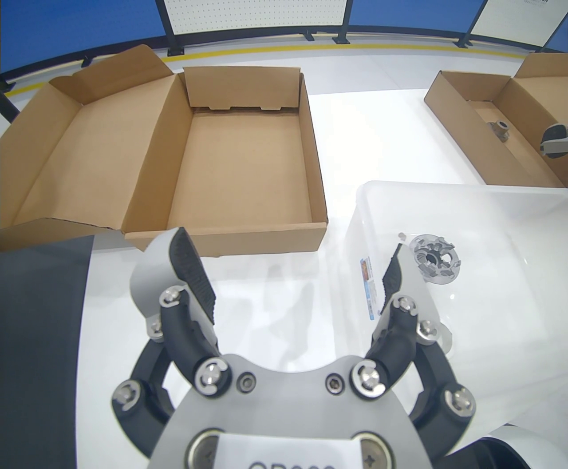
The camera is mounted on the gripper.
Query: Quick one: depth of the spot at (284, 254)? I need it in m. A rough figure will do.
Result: 0.28m
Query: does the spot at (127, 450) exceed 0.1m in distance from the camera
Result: yes
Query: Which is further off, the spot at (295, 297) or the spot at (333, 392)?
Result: the spot at (295, 297)
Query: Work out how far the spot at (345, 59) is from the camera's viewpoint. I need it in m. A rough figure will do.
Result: 1.41m
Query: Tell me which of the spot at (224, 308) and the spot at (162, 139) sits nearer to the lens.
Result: the spot at (224, 308)
